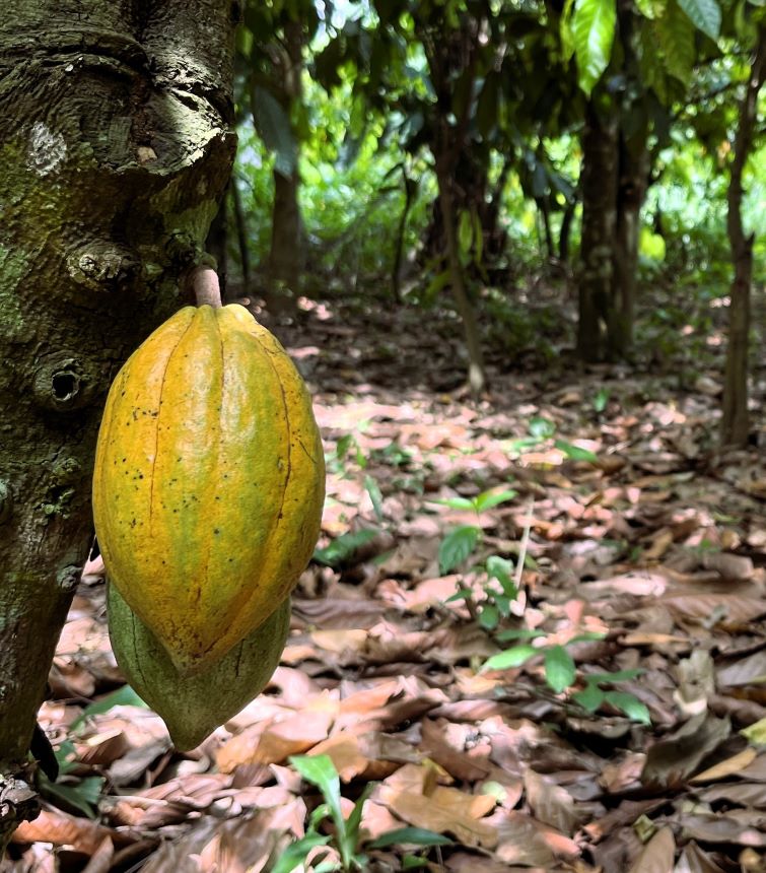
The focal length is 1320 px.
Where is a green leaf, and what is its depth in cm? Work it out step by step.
Location: (275, 129)
Edges: (257, 85), (292, 173)
Apparent size = √((292 − 257)² + (173 − 85)²) = 95 px
Real size ≈ 22.6 cm
Distance from the camera = focal length × real size ÷ apparent size = 1320 × 22.6 ÷ 95 = 314.0 cm
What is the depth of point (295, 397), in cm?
172.1
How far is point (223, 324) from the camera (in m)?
1.731
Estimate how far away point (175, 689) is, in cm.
180.2
